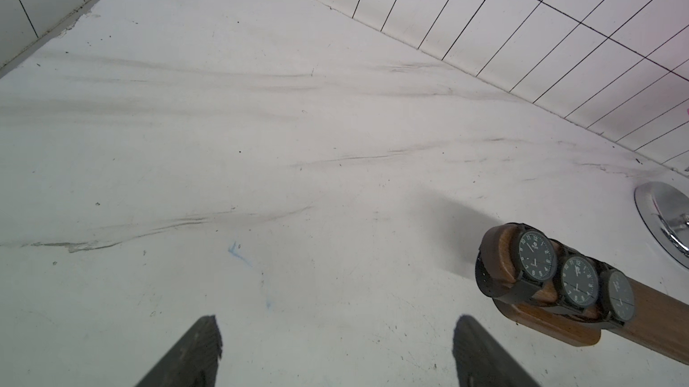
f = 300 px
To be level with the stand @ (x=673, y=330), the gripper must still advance 11 cm.
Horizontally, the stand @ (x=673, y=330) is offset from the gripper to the right.
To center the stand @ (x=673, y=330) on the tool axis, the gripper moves 31 cm to the right and 16 cm down.
